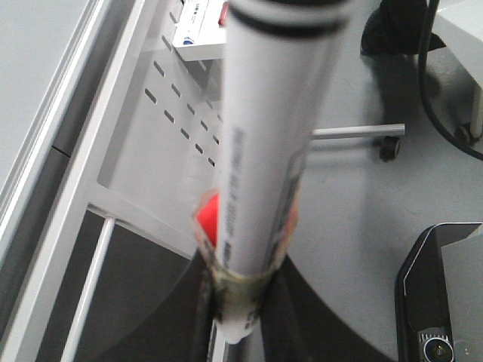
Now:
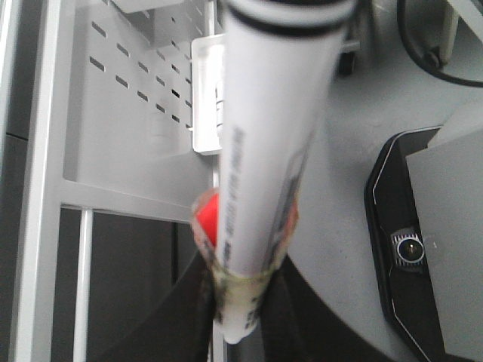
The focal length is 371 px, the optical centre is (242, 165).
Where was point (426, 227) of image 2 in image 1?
[458, 330]
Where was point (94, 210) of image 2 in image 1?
[117, 222]
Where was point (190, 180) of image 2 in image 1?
hidden
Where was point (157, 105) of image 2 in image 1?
[196, 145]
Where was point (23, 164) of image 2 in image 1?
[65, 161]
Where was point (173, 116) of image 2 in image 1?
[209, 159]
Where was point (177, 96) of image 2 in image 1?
[217, 143]
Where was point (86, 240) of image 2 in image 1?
[102, 246]
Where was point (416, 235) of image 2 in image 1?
[447, 337]
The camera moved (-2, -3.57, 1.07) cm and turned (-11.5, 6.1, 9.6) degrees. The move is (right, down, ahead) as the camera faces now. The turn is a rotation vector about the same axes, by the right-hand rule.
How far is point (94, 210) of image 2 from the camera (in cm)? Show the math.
Same point in image 1: (117, 222)
Lens distortion: small
Corrected for the turn = (117, 222) rotated by (11.5, -6.1, -9.6) degrees = (79, 172)
Shift in y = 172 - 210 = -38 px
Pixels from centre = 172 - 165 = 7 px
Depth = (focal length × move down - pixels from centre × move ahead) / shift = (371 × (-3.57) - 7 × 1.07) / (-38) = (-1324.47 - 7.49) / (-38) = -1331.96 / (-38) = 35.1 cm
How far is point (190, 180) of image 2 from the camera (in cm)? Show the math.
Same point in image 1: hidden, so can't triangulate
Depth ≈ 54.9 cm
